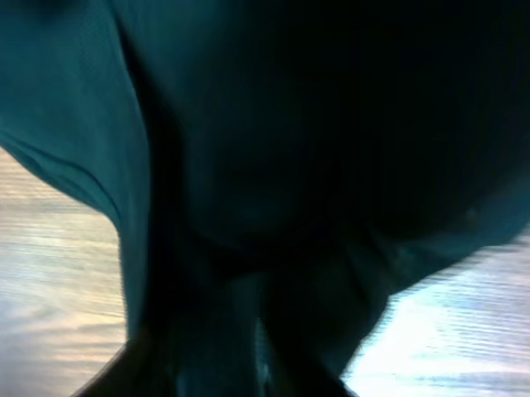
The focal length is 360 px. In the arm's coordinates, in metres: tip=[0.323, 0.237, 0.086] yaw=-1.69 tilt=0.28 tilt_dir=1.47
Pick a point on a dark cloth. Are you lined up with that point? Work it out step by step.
Dark cloth: pixel (288, 136)
Spot straight below the gripper: (267, 194)
Error right in the picture: about 0.007 m
Error up in the picture: about 0.029 m
Picture right, in the arm's axes = (cos(yaw), sin(yaw)) = (cos(-1.69), sin(-1.69)) = (-0.119, -0.993)
Picture up, in the arm's axes = (-sin(yaw), cos(yaw)) = (0.993, -0.119)
Move = error right * picture right + error up * picture up = 0.007 * (-0.119, -0.993) + 0.029 * (0.993, -0.119) = (0.028, -0.010) m
Target = tip + move = (0.323, 0.237) + (0.028, -0.010) = (0.351, 0.227) m
Length of the move = sqrt(0.028^2 + (-0.010)^2) = 0.030 m
Lined up (within 0.02 m)? 0.030 >= 0.02, so no
